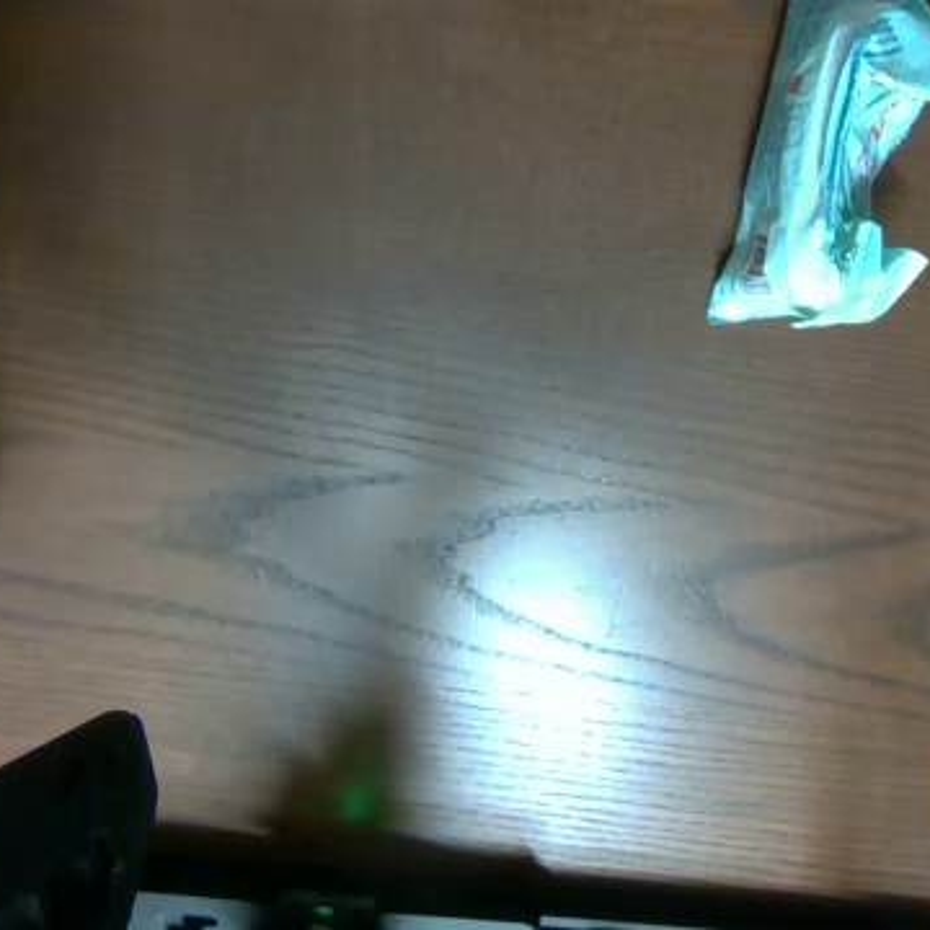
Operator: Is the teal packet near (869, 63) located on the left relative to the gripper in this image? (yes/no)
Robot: no
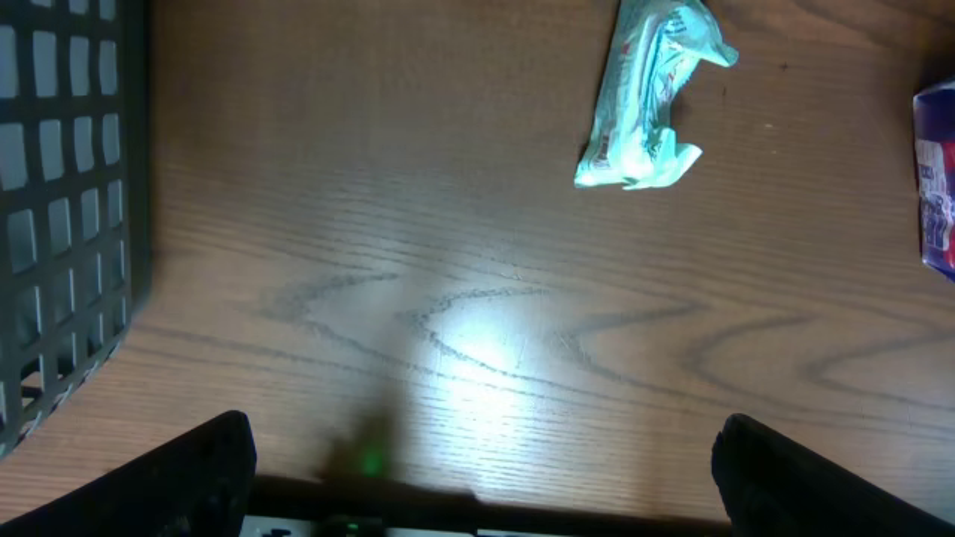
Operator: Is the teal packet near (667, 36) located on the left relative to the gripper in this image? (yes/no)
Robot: no
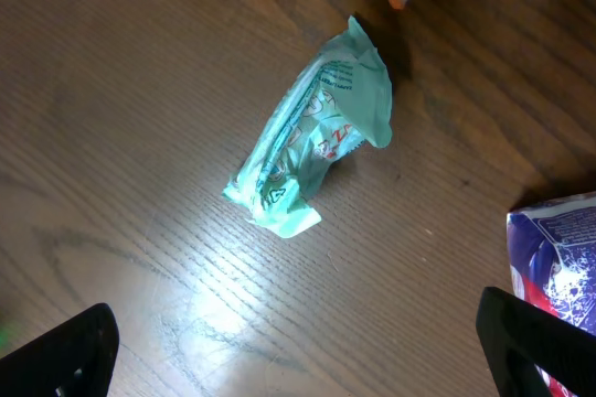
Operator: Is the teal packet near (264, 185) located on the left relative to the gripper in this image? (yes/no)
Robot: yes
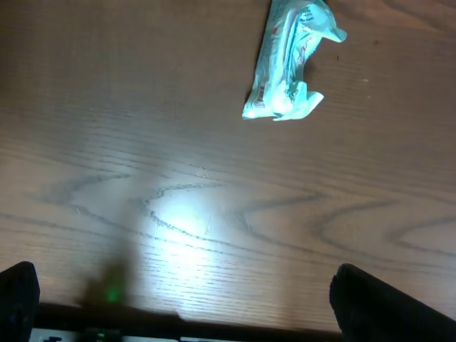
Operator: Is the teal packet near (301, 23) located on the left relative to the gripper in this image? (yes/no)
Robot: no
